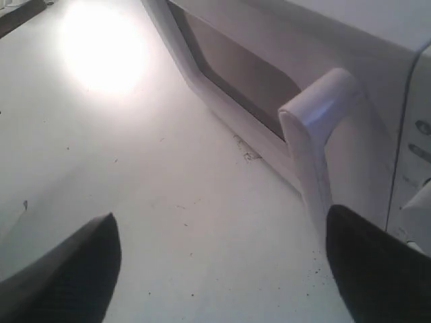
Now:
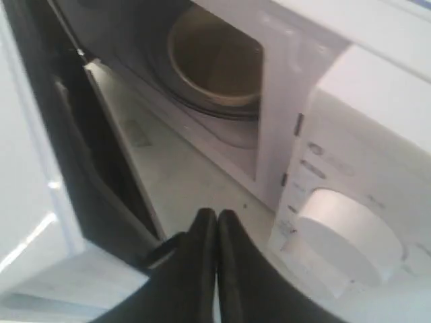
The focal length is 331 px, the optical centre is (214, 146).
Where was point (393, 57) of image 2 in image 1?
out of view
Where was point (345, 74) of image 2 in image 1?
out of view
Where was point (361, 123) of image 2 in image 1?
out of view
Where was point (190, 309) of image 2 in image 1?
on the gripper
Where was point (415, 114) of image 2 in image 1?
out of view
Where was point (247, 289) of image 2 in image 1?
on the gripper
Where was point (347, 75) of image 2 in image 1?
out of view
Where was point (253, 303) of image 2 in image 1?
on the gripper
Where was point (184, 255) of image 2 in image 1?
on the gripper
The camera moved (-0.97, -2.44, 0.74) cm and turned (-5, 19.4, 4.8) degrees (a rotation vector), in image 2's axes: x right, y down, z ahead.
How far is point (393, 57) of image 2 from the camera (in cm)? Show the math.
Same point in image 1: out of view, so can't triangulate
Depth by eye ≈ 10.7 cm
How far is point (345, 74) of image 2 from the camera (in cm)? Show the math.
Same point in image 1: out of view, so can't triangulate
Depth by eye ≈ 10.5 cm
